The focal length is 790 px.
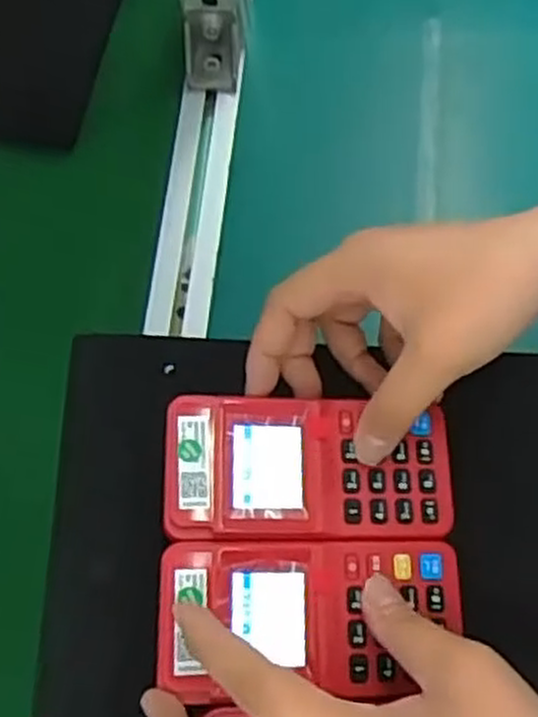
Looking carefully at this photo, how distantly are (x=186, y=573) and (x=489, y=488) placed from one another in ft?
0.50

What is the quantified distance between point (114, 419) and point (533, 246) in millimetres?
192

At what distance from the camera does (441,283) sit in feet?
0.99

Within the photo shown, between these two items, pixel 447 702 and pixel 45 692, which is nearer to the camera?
pixel 447 702

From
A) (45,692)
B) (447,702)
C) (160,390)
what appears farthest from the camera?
(160,390)

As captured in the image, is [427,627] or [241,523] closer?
[427,627]

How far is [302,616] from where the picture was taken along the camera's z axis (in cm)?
31.0

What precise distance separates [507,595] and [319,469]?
0.11m

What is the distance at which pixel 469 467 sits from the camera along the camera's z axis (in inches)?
14.58

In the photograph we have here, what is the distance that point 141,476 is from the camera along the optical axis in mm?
350

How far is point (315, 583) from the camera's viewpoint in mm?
315

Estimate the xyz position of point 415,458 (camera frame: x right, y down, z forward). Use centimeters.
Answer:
(6.5, 4.5, 33.8)

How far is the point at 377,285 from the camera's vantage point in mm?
312

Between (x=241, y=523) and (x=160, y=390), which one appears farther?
(x=160, y=390)

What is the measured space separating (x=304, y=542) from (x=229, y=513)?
0.03 meters

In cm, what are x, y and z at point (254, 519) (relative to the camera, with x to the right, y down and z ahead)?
(-0.5, 6.7, 32.0)

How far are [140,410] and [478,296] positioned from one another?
157 mm

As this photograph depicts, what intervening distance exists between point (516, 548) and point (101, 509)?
0.19m

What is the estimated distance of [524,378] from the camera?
1.252ft

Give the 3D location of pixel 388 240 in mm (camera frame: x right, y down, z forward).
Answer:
(48, -46, 314)

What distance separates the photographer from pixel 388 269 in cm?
31.0

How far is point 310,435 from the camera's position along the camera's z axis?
335mm

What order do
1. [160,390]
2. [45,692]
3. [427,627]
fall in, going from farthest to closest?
[160,390], [45,692], [427,627]
